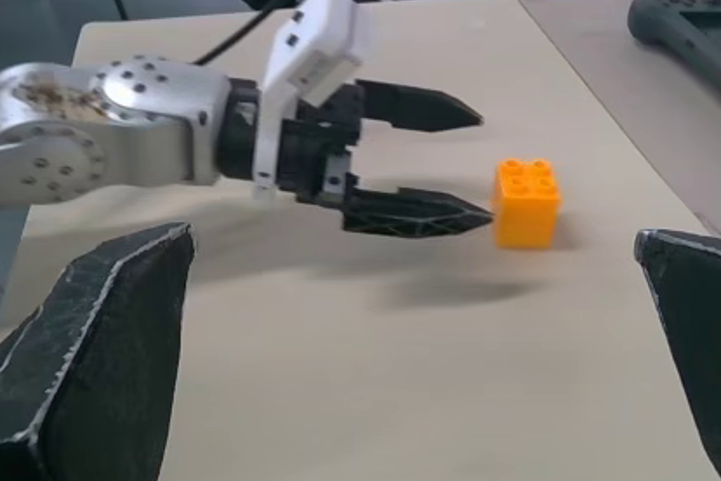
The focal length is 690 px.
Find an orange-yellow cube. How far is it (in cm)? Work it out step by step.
Position in the image: (525, 190)
Edges: (526, 162), (526, 247)
Size in pixels = 247 - 162 = 85 px
Actual size ≈ 4.7 cm
Distance from the camera = focal length * actual size / size in pixels = 690 * 4.7 / 85 = 38.2 cm
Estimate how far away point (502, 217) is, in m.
0.368
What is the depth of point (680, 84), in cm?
52.6
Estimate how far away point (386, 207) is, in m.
0.339
